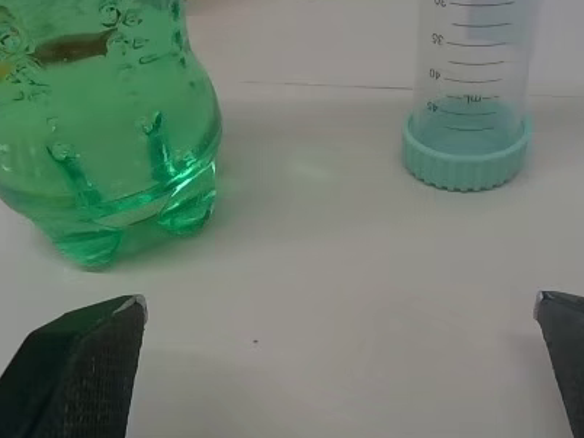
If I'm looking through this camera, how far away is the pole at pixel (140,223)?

I can't see the pole here.

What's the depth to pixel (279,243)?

The photo places pixel (279,243) at a depth of 16.5 cm.

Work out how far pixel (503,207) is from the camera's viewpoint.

Pixel (503,207) has a depth from the camera of 16.7 cm.

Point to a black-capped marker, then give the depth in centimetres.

The camera can't see the black-capped marker from here.

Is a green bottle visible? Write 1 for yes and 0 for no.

1

